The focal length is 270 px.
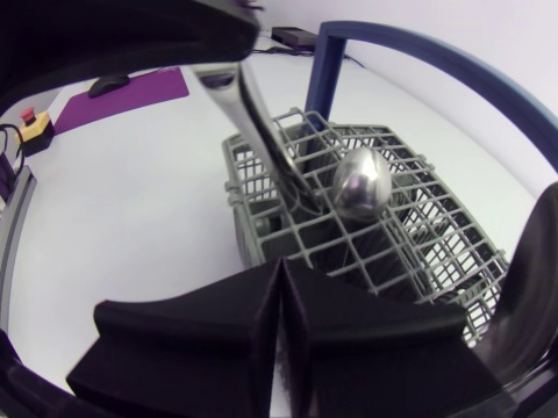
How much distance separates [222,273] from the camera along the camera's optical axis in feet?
0.798

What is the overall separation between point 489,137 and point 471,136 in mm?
53

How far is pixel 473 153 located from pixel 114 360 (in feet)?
1.960

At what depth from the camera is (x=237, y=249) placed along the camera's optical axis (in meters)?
0.263

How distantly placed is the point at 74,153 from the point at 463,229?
537 mm

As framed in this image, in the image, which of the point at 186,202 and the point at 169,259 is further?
the point at 186,202

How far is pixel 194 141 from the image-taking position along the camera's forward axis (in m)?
0.383

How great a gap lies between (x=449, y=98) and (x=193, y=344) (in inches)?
27.96

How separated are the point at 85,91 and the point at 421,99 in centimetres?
94.0

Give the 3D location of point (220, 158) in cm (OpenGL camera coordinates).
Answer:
(-8.2, 7.0, -35.8)

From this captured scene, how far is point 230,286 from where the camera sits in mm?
69

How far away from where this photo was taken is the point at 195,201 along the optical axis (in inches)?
11.87

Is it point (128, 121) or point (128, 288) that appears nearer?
point (128, 288)

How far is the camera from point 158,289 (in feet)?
0.738

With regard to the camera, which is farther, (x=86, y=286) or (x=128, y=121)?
(x=128, y=121)

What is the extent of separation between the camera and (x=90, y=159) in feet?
1.136

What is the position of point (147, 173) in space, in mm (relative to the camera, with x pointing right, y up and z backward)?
(-181, 47, -329)

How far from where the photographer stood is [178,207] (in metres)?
0.295

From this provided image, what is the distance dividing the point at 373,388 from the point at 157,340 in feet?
0.122

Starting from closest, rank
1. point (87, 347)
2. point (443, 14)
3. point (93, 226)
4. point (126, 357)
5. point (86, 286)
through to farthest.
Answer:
point (126, 357) < point (87, 347) < point (86, 286) < point (93, 226) < point (443, 14)

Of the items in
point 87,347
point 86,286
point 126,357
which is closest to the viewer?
point 126,357

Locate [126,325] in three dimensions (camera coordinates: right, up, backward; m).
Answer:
(-0.027, -0.021, -0.038)

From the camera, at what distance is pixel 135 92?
1.678 ft
